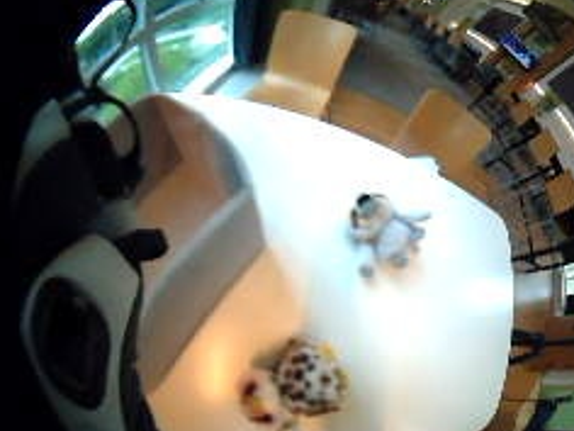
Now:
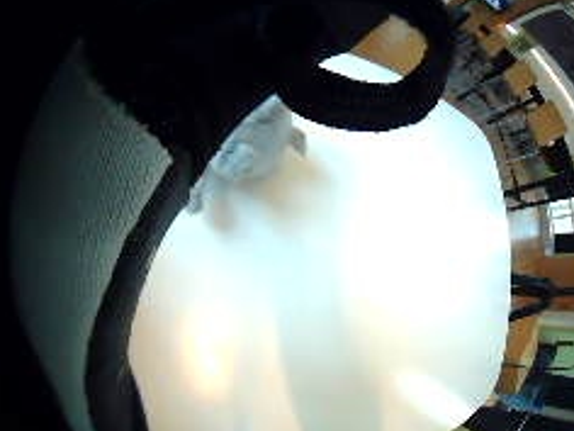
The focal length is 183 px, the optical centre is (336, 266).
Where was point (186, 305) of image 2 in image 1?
[350, 331]
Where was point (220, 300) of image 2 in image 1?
[369, 331]
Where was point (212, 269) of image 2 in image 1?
[368, 314]
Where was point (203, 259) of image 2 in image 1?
[363, 308]
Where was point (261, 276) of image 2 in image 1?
[390, 321]
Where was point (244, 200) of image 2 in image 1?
[385, 280]
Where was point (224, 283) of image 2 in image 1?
[373, 322]
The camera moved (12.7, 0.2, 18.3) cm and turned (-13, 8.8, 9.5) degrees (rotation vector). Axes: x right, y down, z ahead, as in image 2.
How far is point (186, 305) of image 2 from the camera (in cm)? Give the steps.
In image 1: (350, 331)
Lens distortion: too large to triangulate
Depth ~ 13.7 cm
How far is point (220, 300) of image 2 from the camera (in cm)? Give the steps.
In image 1: (369, 331)
Lens distortion: too large to triangulate
Depth ~ 15.0 cm
